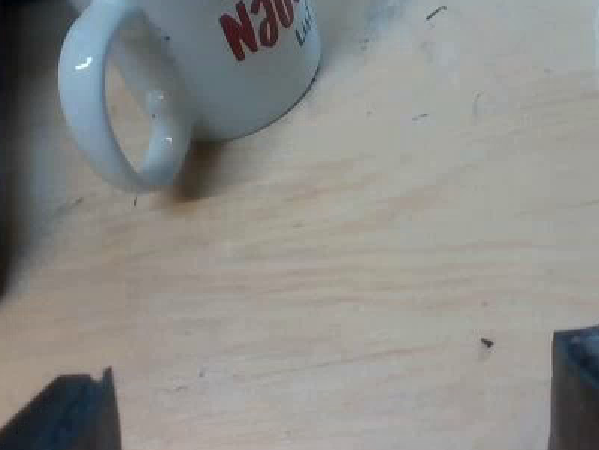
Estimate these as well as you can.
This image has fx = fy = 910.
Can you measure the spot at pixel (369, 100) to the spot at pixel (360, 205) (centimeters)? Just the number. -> 4.8
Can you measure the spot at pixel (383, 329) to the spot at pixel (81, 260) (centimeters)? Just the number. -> 12.0
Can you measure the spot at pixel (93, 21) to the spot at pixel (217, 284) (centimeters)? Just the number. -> 9.9
